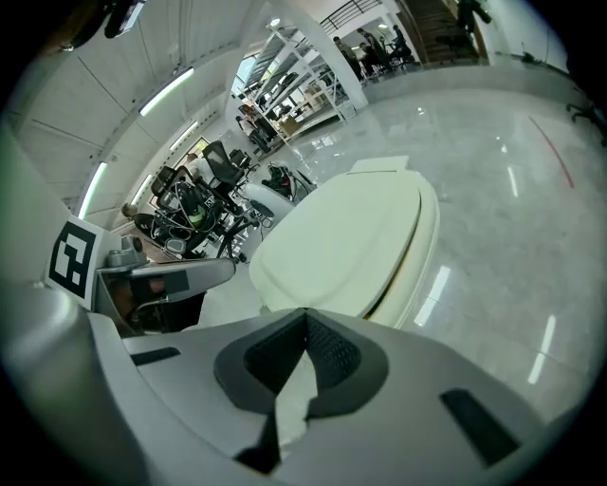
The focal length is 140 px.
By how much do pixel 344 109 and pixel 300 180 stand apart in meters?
1.97

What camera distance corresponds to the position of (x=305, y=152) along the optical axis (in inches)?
74.87

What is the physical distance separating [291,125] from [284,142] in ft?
3.10

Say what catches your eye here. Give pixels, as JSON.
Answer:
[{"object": "lid", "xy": [346, 239]}]

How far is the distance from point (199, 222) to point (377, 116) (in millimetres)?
2185

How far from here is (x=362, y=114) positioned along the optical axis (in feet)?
5.17

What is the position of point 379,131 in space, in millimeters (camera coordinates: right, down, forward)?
(683, -992, 1037)

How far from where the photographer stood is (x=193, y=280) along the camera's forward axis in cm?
10.9

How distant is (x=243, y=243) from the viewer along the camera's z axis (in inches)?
54.30

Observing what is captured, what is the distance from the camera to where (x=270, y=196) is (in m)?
0.76

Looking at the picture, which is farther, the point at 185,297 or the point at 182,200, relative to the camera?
the point at 182,200

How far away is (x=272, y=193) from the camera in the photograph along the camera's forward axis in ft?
2.48

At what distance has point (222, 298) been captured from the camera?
3.685 feet

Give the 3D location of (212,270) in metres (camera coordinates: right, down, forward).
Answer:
(-0.094, 0.031, 0.130)

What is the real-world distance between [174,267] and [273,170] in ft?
3.02

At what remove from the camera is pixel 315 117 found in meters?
2.51

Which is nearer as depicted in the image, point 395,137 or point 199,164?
point 395,137
